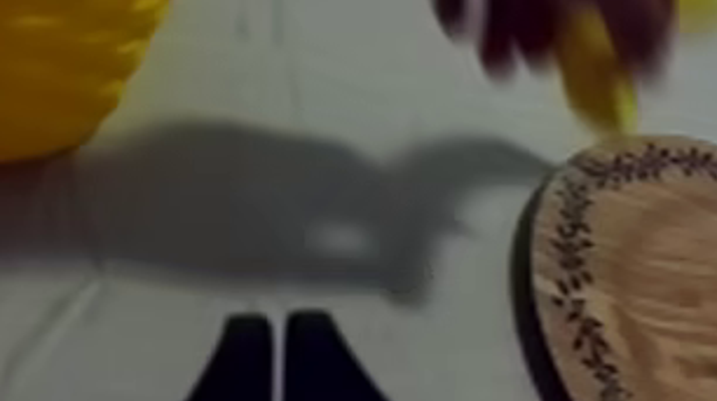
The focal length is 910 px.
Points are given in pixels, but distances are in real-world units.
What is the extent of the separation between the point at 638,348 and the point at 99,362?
247 millimetres

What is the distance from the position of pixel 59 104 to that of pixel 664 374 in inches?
11.69

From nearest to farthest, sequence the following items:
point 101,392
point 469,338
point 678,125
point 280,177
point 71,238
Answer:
point 101,392 < point 71,238 < point 469,338 < point 280,177 < point 678,125

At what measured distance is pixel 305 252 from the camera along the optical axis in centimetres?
39.3

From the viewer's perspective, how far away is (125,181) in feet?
1.27

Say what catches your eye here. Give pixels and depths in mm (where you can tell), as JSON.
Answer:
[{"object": "banana", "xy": [608, 62]}, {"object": "board", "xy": [650, 345], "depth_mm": 418}]

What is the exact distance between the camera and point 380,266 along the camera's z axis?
1.318 feet

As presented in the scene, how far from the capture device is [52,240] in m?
0.35

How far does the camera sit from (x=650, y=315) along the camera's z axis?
43.6cm

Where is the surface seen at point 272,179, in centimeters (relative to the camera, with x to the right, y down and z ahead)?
(-4.0, -1.0, 42.1)

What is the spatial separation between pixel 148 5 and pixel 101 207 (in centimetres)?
8.9

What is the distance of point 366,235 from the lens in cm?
41.4

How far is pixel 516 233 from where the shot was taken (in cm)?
45.0

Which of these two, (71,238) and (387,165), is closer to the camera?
(71,238)

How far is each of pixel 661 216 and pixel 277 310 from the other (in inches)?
9.65

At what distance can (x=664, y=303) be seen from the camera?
1.466 feet

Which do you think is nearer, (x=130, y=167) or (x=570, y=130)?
(x=130, y=167)

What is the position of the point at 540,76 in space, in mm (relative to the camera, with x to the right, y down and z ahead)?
(117, -79, 570)
